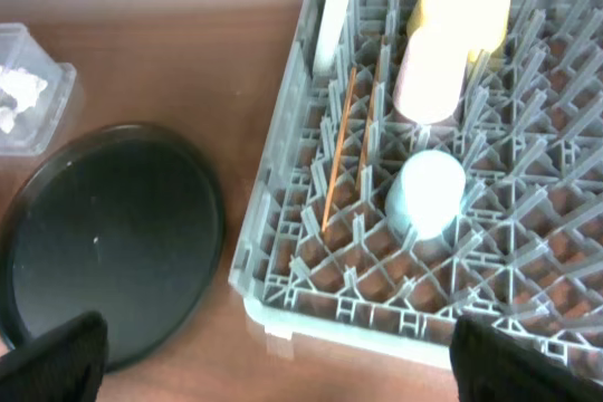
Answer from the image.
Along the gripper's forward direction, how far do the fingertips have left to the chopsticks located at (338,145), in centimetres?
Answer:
Around 38.3 cm to go.
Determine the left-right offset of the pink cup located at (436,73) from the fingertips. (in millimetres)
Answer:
Looks like 159 mm to the right.
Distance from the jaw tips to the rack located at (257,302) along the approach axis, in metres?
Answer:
About 0.250 m, forward only.
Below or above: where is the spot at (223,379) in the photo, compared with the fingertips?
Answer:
In the photo, the spot at (223,379) is below the fingertips.
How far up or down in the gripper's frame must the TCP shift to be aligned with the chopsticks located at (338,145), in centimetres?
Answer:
It's 5.9 cm down.
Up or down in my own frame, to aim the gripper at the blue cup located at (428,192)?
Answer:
Move down.
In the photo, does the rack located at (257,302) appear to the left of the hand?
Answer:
yep
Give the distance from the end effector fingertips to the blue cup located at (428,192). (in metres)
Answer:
0.281 m.
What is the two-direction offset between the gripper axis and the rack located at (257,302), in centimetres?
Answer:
You'd move 2.4 cm to the left and 20.1 cm down.
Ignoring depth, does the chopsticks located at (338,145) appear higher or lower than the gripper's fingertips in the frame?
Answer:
The chopsticks located at (338,145) is higher in the frame.
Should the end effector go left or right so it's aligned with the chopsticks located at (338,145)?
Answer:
From what I can see, right.
